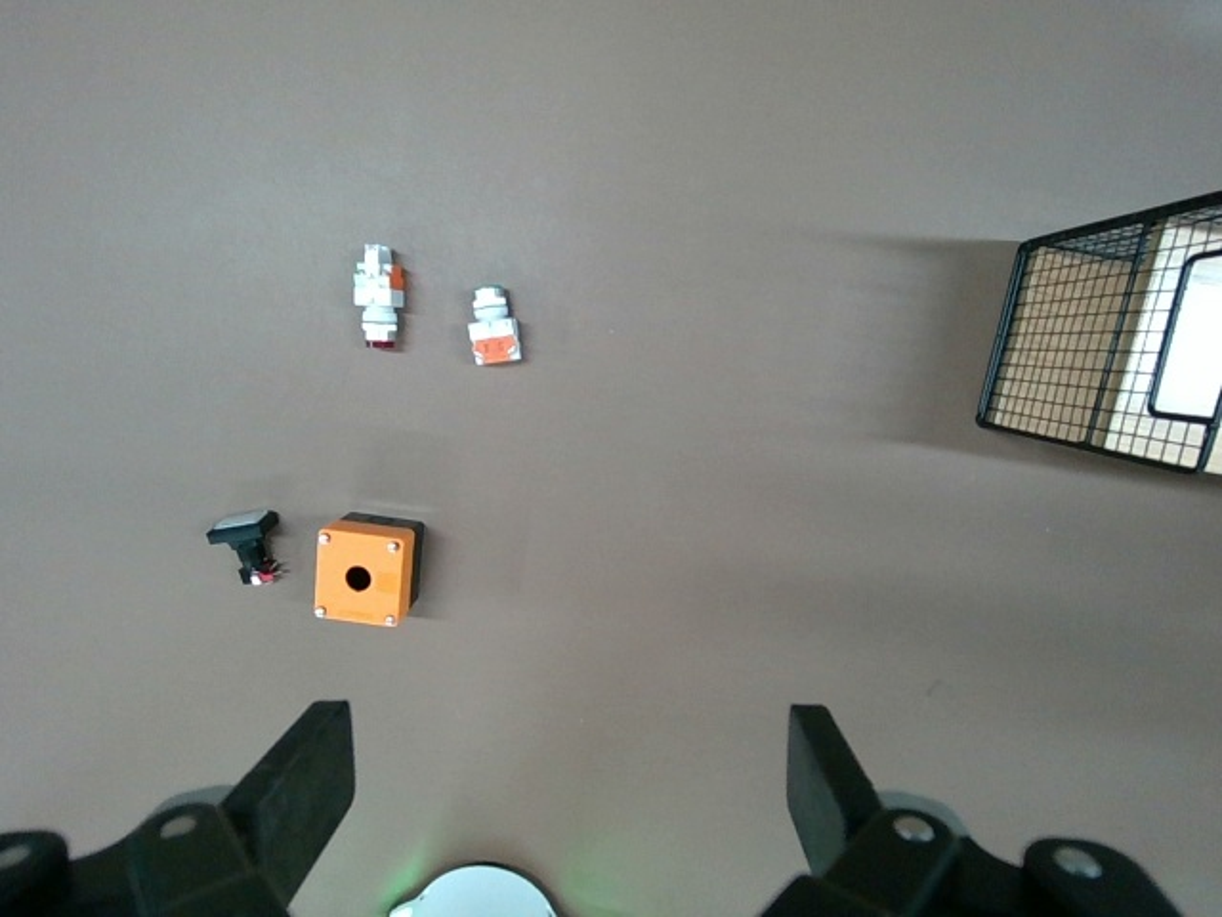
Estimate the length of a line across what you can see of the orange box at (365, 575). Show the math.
Actual size ~ 8.8 cm
Opposite edges: (360, 621), (373, 517)
Size in pixels = sqrt((373 - 360)**2 + (621 - 517)**2) = 105 px
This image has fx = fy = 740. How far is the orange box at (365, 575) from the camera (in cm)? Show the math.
Distance from the camera = focal length * actual size / size in pixels = 740 * 8.8 / 105 = 62.0 cm
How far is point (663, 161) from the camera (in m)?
0.612
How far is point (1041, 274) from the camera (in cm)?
60.1
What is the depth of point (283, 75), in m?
0.606
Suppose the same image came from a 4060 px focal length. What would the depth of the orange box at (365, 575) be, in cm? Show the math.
Distance from the camera = focal length * actual size / size in pixels = 4060 * 8.8 / 105 = 340.3 cm
